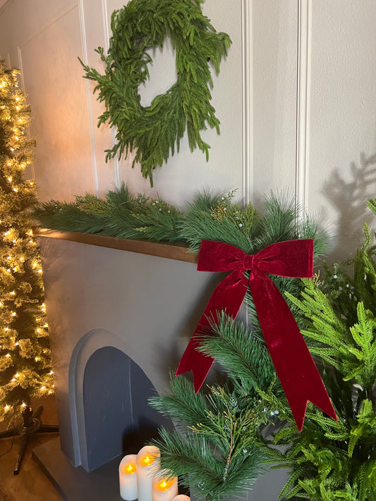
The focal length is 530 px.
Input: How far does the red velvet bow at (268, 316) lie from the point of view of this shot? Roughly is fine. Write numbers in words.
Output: one hundred twenty-one centimetres
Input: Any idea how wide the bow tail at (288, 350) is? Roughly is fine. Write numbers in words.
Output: eight centimetres
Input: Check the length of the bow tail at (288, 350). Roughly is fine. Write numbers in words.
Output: thirty-six centimetres
